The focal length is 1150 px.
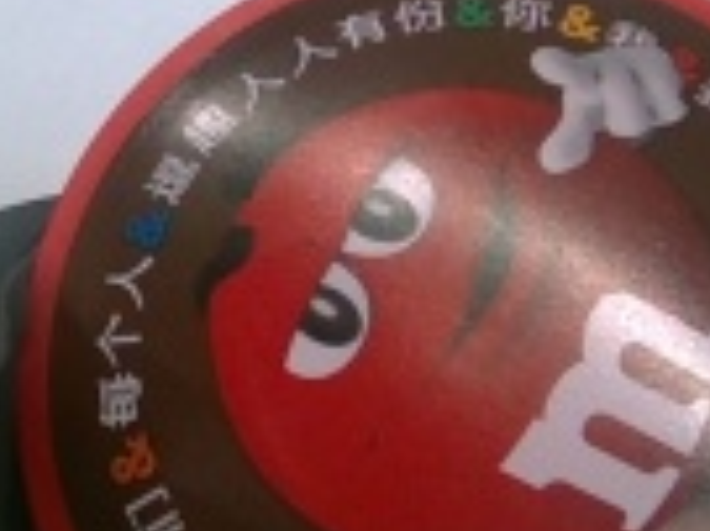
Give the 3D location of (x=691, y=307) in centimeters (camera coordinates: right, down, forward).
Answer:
(1.9, 0.2, 6.5)

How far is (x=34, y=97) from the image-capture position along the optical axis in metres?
0.371

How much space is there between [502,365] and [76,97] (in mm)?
325

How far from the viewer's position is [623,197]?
6.7cm

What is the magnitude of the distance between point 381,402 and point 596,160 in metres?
0.019

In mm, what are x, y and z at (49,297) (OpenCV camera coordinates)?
(-18, 2, 70)

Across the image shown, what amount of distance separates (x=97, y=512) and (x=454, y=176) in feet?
0.093

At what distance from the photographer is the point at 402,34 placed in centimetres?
7.1

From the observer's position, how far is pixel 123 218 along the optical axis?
0.070 metres

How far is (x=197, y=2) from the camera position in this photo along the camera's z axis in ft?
1.250

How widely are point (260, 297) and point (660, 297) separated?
2.3 centimetres

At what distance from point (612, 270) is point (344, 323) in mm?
16

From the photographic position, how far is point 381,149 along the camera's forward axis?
69 mm

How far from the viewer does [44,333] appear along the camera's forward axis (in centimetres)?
6.9

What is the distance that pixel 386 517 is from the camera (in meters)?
0.063

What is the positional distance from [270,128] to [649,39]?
0.078 ft

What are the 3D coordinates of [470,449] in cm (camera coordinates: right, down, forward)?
(0.6, 1.0, 6.4)

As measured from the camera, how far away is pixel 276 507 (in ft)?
0.211
